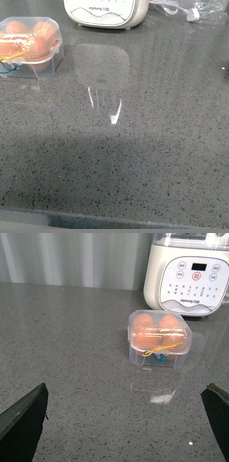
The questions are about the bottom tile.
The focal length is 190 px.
Estimate how far from the lens the shut box @ 159,344 is. Measure in metres. Roughly is fine. Format: JSON
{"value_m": 0.29}
